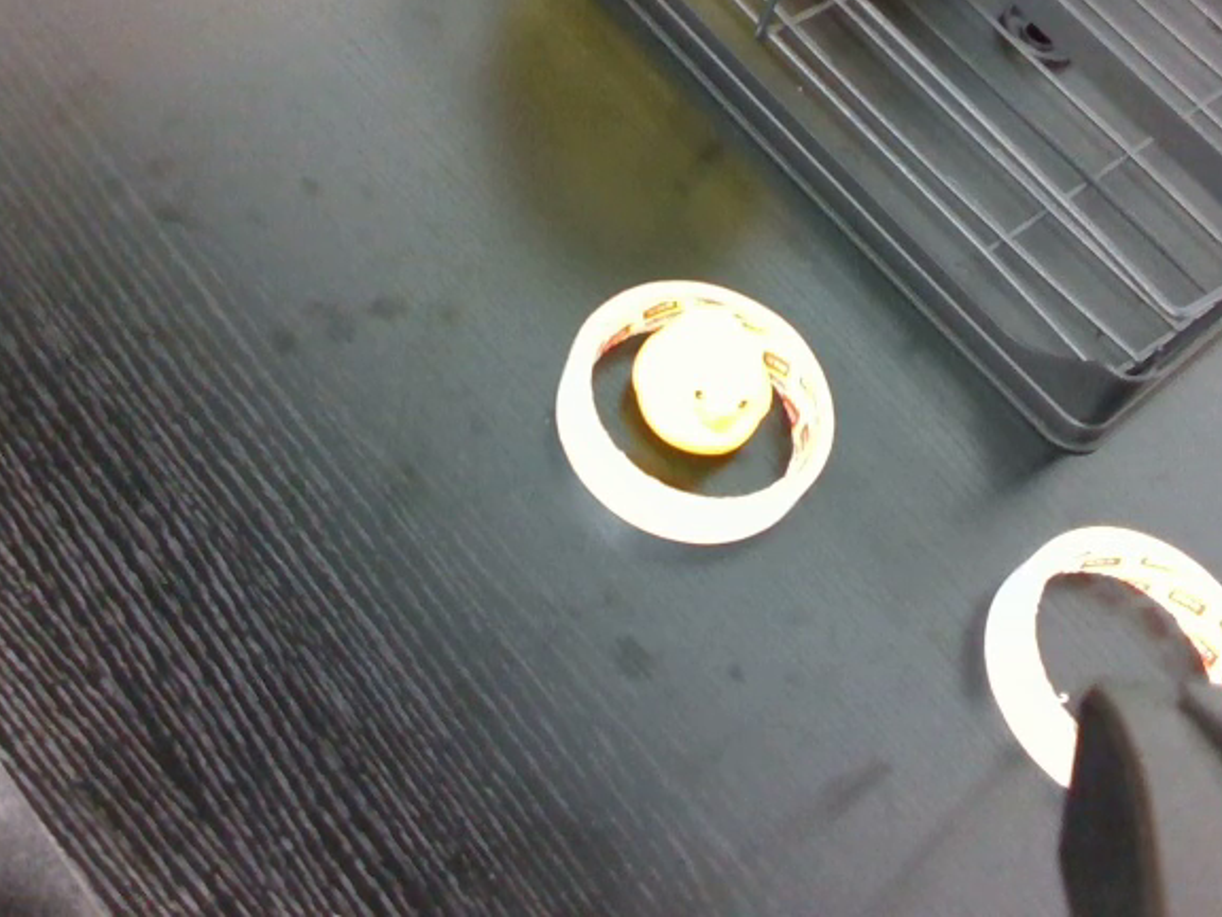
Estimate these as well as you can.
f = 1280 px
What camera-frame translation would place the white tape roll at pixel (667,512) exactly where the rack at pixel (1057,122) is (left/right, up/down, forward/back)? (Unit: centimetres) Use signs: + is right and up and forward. 17.6, 16.6, 15.8
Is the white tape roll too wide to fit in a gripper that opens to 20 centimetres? no
